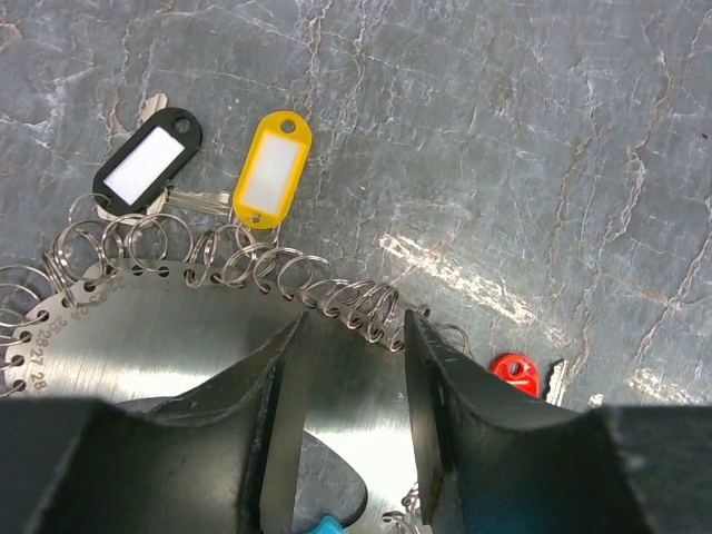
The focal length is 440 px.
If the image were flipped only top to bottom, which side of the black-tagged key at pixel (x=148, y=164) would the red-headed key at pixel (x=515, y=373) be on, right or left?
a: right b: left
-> a
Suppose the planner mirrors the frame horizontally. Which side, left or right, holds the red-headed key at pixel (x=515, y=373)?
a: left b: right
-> a
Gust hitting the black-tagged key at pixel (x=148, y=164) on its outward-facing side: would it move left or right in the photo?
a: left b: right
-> b
